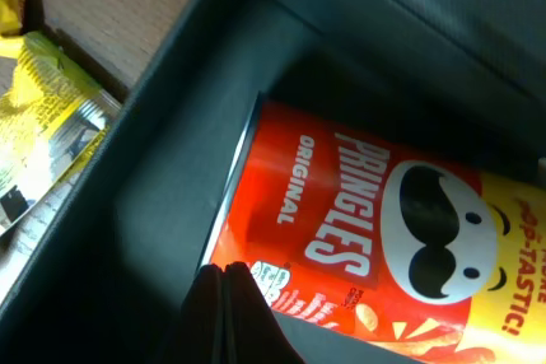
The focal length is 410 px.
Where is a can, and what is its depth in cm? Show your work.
Pixel: (418, 252)
Endpoints: (385, 348), (427, 155)
Apparent size = √((427 − 385)² + (348 − 155)²) = 198 px
Real size ≈ 5.7 cm
Distance = focal length × real size / apparent size = 410 × 5.7 / 198 = 11.8 cm
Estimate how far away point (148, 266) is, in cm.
19.1
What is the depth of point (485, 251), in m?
0.11
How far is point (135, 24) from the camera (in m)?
0.17
